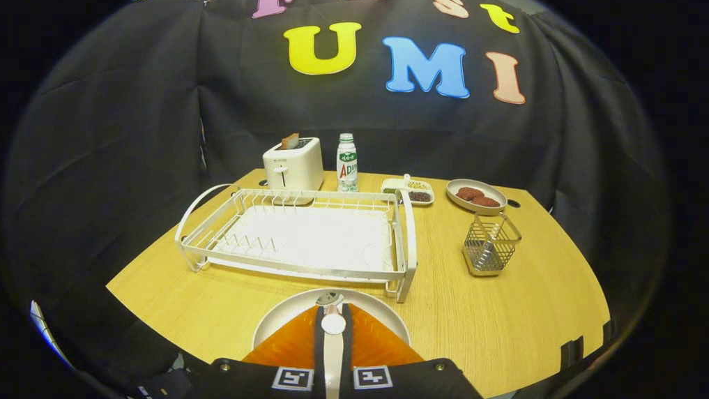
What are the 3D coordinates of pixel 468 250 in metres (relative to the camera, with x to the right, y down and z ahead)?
(0.205, 0.099, 0.362)

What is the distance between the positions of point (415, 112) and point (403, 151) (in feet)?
0.591

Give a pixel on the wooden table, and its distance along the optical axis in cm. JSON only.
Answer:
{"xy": [498, 320], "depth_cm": 22.7}

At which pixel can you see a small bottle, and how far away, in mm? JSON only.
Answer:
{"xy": [346, 162], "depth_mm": 578}

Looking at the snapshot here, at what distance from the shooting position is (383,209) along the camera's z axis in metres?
0.557

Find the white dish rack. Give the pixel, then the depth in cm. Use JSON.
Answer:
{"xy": [304, 236], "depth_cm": 45.3}

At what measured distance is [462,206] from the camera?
564 millimetres

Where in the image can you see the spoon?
(332, 324)

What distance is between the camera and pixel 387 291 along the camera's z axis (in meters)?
0.305

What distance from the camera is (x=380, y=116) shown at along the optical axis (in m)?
0.814

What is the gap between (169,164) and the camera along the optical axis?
73.0 centimetres

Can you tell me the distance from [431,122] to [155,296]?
1.008m

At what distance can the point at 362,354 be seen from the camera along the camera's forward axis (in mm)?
78

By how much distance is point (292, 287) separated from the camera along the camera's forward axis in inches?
12.58

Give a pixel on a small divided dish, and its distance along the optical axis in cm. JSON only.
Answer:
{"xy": [422, 197], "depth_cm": 60.3}

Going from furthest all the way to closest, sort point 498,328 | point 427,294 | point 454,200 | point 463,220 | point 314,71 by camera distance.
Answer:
1. point 314,71
2. point 454,200
3. point 463,220
4. point 427,294
5. point 498,328

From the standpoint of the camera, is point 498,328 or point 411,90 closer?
point 498,328

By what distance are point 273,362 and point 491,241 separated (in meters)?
0.329

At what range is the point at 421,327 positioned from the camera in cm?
24.2

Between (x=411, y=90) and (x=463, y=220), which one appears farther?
(x=411, y=90)

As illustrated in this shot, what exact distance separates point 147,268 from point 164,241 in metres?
0.129

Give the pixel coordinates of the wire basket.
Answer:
[491,242]

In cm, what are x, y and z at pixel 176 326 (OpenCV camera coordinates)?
(-26.9, 21.6, 21.4)
